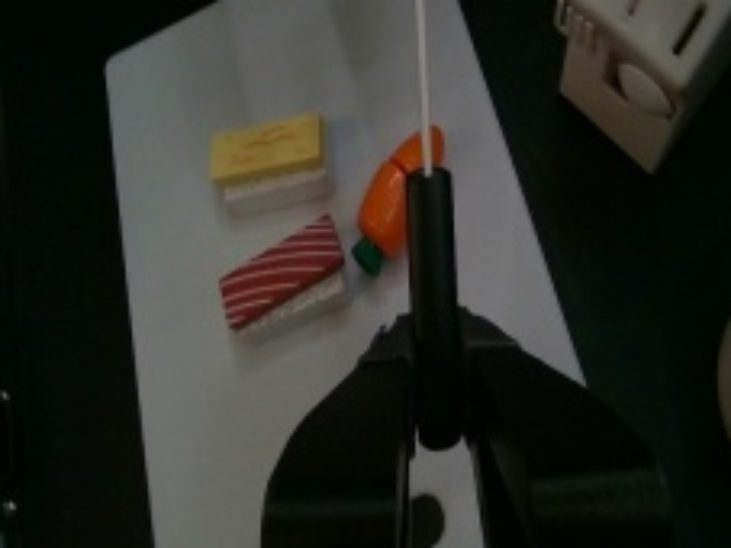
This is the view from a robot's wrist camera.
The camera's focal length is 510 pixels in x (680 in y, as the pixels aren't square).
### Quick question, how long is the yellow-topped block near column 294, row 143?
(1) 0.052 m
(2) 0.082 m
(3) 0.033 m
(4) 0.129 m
2

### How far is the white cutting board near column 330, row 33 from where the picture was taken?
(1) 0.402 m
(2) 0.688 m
1

